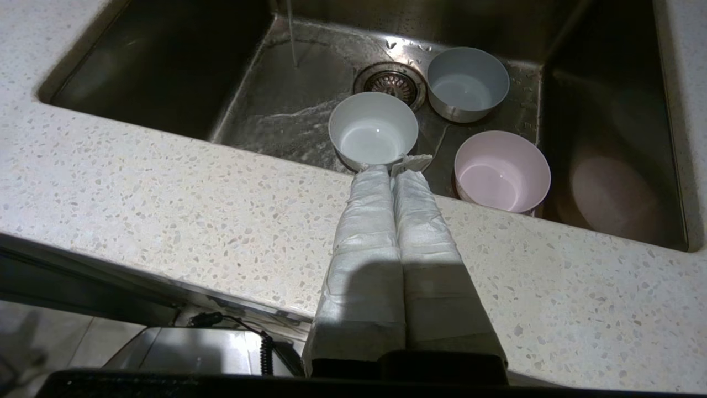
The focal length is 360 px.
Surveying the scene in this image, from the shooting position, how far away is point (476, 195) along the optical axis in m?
0.512

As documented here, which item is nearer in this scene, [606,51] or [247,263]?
[247,263]

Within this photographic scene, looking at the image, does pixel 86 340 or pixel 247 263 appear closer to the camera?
pixel 247 263

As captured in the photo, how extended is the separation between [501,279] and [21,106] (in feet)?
1.201

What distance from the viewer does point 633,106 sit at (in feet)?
1.116

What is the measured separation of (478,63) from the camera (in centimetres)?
57.1

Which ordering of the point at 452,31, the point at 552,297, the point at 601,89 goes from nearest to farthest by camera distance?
the point at 552,297 → the point at 601,89 → the point at 452,31

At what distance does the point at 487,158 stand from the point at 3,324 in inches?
55.77

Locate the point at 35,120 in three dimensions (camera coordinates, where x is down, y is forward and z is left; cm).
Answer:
(-5.9, 26.0, 23.7)

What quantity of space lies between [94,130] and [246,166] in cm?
12.0

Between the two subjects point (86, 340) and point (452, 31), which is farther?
point (86, 340)

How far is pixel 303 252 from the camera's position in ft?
0.723

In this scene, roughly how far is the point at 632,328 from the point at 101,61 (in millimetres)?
477

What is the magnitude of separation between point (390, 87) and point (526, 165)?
9.52 inches

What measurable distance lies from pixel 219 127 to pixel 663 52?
1.776 ft

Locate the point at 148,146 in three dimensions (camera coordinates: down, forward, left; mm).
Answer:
(-37, 247, 145)

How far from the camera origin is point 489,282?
213mm

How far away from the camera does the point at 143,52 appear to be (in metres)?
0.386

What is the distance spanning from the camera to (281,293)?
0.692 feet

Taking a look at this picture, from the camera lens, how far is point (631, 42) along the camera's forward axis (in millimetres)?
368

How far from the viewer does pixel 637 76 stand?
0.345 metres

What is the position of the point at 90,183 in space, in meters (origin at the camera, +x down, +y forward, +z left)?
(-0.011, 0.237, 0.179)

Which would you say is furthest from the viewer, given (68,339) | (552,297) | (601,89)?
(68,339)
